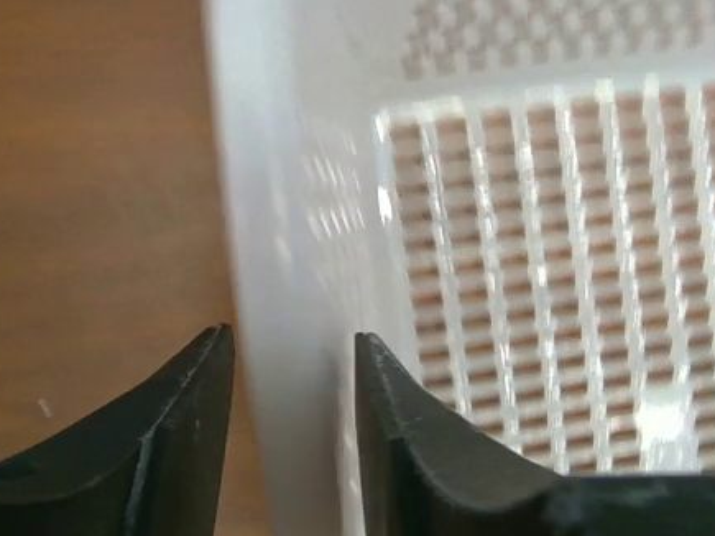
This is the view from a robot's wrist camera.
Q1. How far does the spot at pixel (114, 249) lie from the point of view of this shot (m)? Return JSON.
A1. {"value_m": 0.214}

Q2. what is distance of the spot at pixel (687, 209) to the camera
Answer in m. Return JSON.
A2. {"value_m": 0.229}

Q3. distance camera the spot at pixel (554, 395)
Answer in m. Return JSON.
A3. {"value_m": 0.229}

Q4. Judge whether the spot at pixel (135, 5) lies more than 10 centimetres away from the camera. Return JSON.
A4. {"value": true}

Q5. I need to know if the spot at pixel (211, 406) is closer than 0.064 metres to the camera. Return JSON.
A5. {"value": false}

